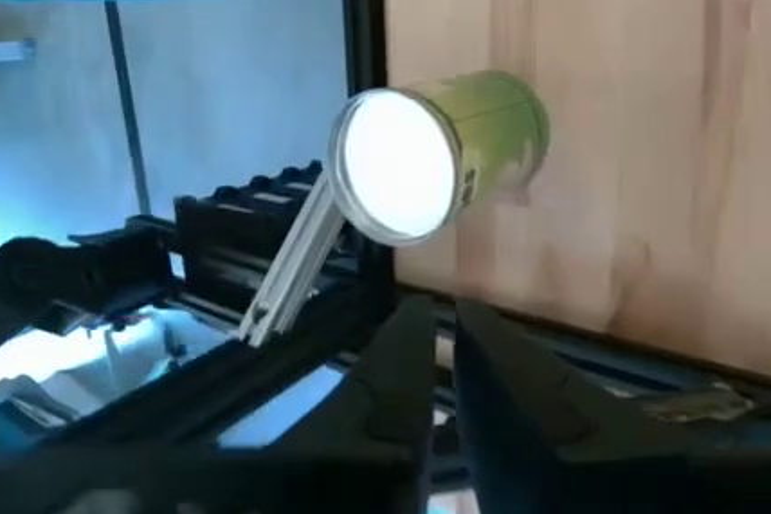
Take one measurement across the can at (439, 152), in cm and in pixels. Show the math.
Physical span ≈ 6.0 cm
Edge pixels: (428, 82), (451, 221)
Apparent span = sqrt((451 - 428)^2 + (221 - 82)^2) = 141 px
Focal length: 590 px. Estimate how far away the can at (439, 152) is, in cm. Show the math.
Depth = focal length * physical span / apparent span = 590 * 6.0 / 141 = 25.1 cm
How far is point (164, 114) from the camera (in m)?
1.861
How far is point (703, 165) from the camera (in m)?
0.264
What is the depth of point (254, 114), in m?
1.591
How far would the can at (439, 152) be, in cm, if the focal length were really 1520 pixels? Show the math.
Depth = focal length * physical span / apparent span = 1520 * 6.0 / 141 = 64.7 cm
